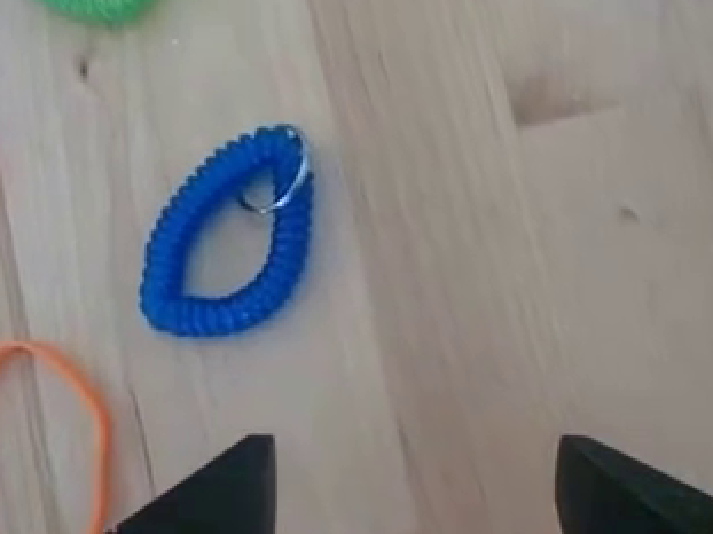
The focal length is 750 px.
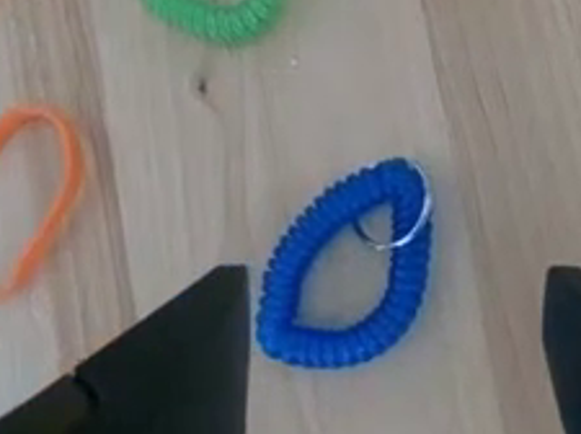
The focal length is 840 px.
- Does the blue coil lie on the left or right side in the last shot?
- Right.
